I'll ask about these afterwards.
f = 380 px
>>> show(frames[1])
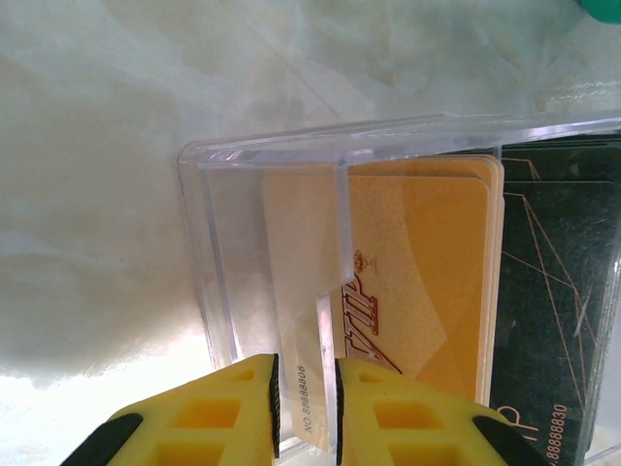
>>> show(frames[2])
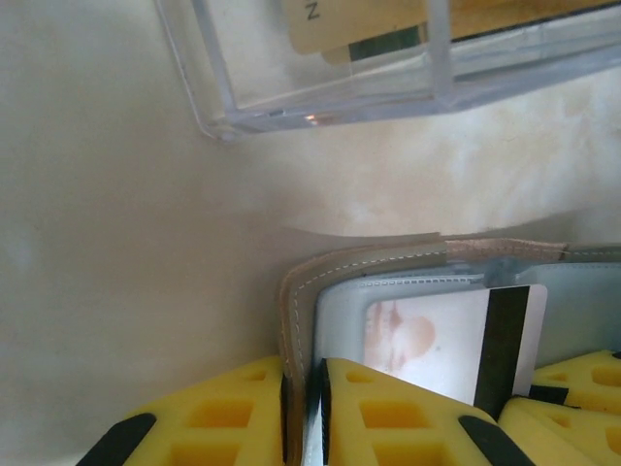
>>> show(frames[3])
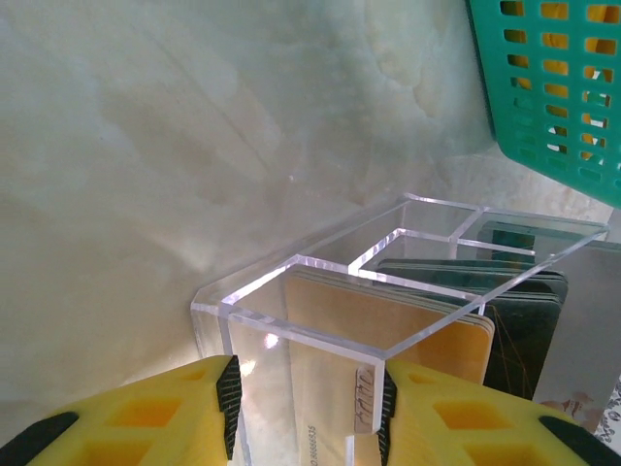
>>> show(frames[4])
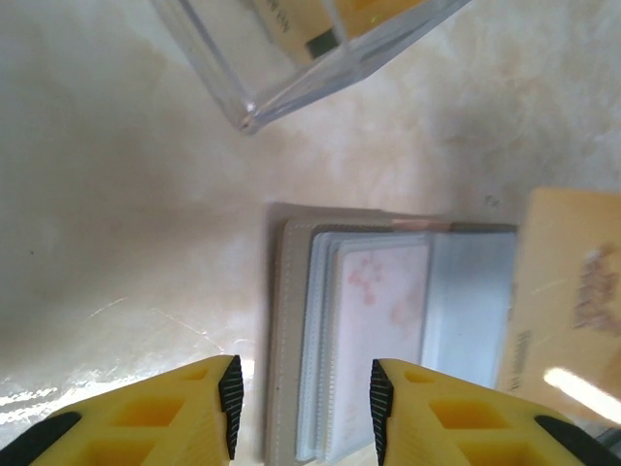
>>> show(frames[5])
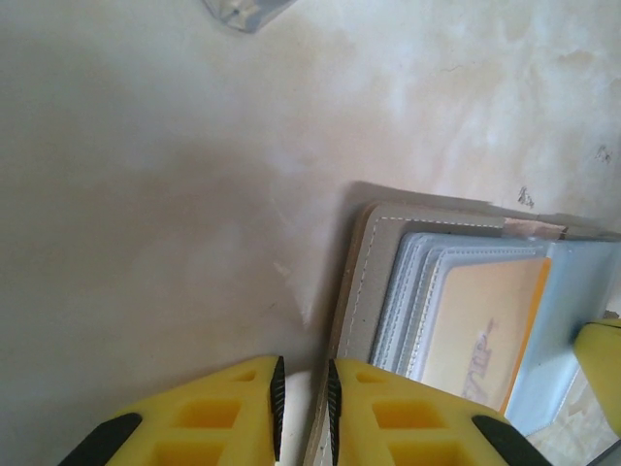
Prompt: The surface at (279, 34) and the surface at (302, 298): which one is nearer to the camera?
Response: The surface at (279, 34) is closer to the camera.

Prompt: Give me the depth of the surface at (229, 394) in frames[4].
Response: That's 8.3 centimeters.

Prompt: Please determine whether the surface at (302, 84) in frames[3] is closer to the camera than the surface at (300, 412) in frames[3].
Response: Yes.

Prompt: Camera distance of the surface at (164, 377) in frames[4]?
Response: The depth is 7.8 centimeters.

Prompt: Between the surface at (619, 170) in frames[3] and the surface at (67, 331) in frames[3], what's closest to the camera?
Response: Going with the surface at (67, 331) in frames[3].

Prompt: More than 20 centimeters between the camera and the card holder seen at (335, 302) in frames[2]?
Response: No.

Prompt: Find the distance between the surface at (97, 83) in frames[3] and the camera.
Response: It's 6.8 centimeters away.

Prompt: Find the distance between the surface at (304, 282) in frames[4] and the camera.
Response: About 14.4 centimeters.

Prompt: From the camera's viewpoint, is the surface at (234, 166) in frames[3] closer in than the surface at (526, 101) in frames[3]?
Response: Yes.

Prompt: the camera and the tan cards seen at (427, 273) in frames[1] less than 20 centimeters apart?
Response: Yes.

